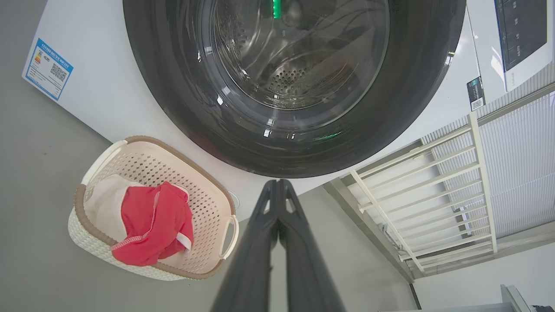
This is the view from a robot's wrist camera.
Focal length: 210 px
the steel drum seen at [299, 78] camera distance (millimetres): 422
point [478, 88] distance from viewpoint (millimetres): 337
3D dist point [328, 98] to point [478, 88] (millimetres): 247
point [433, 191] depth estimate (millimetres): 1654
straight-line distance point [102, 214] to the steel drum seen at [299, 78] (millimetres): 443
